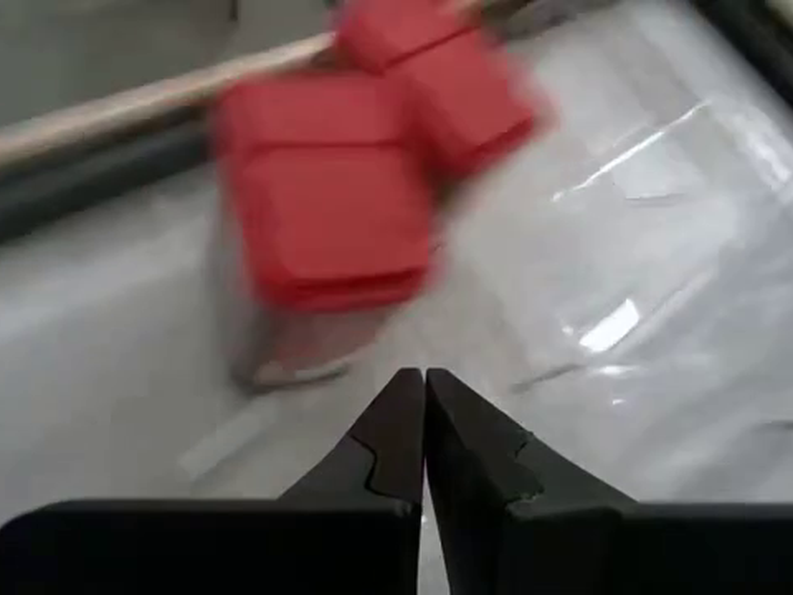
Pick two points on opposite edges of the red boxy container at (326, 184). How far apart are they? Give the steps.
True span ~ 4.6 cm
Edge pixels: (229, 232), (431, 226)
Span in pixels = sqrt((431 - 229)**2 + (232 - 226)**2) = 202 px
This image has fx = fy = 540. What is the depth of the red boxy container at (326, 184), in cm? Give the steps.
Depth = focal length * true span / span in pixels = 540 * 4.6 / 202 = 12.3 cm
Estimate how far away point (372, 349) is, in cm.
20.9
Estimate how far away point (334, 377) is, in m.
0.201
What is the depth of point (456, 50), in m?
0.152
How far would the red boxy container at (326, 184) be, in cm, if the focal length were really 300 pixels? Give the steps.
Depth = focal length * true span / span in pixels = 300 * 4.6 / 202 = 6.8 cm
